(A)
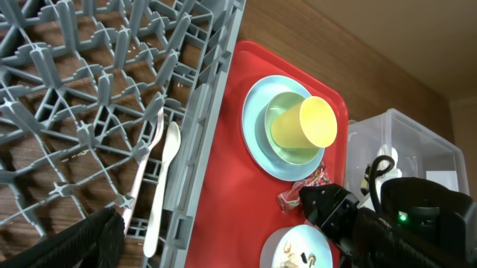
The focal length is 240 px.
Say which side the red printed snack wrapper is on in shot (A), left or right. Right.
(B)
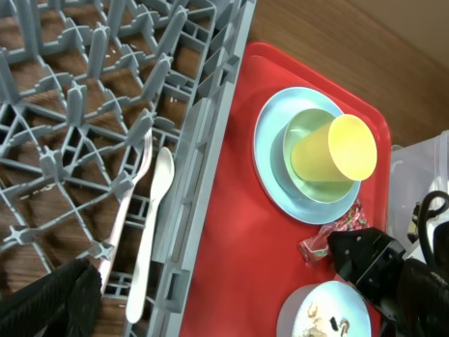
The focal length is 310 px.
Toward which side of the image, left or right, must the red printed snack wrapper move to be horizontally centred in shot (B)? Left.
